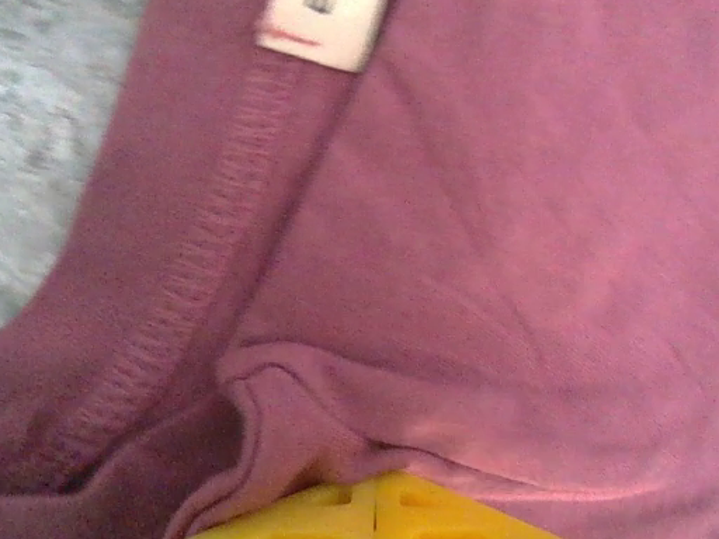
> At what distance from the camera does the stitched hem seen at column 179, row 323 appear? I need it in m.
0.083 m
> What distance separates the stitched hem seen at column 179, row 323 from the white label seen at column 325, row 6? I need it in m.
0.054 m
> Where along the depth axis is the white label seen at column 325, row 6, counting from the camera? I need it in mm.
87 mm
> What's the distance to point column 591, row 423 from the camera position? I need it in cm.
10.4 cm
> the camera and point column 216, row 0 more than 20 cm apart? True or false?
false
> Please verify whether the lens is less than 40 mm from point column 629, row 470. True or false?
false
